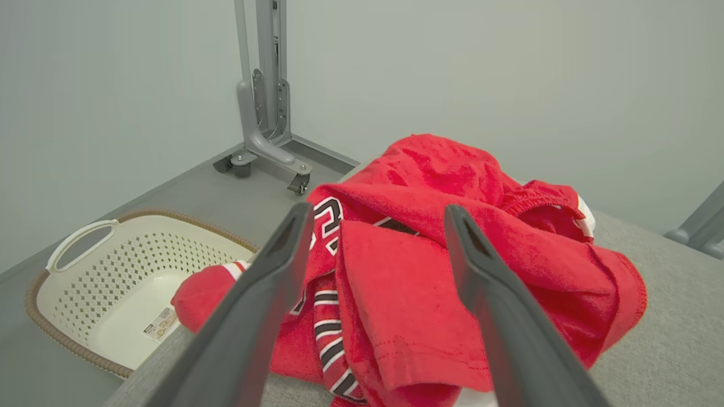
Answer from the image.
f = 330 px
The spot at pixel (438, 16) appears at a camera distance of six hundred twenty-one millimetres.
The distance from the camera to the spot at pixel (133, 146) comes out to six hundred twenty-nine millimetres.
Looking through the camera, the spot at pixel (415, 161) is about three hundred thirty-three millimetres away.
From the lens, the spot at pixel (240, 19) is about seven hundred eighteen millimetres away.
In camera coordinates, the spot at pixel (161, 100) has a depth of six hundred forty-two millimetres.
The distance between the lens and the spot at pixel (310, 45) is eight hundred six millimetres.
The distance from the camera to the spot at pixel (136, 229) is five hundred seventy-six millimetres.
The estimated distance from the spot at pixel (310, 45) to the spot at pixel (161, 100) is three hundred seventy-three millimetres.
